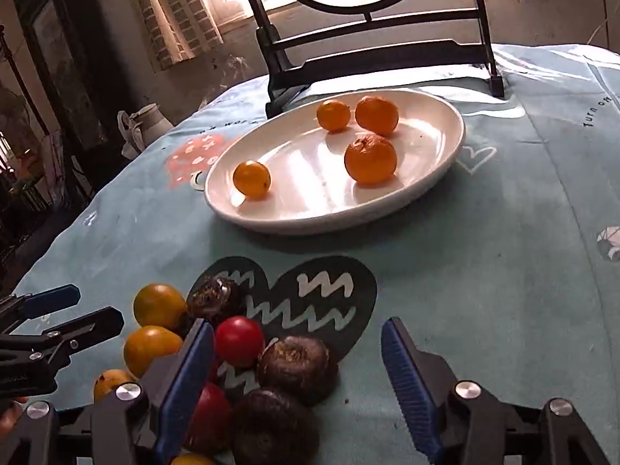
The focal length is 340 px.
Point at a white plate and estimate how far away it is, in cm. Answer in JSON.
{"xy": [311, 196], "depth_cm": 29.5}
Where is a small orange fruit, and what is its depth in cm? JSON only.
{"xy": [370, 159], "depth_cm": 26.0}
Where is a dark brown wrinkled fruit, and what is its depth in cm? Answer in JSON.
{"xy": [275, 437], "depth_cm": 13.1}
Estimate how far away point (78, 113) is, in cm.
143.2
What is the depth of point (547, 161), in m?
0.225
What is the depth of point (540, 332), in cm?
13.8
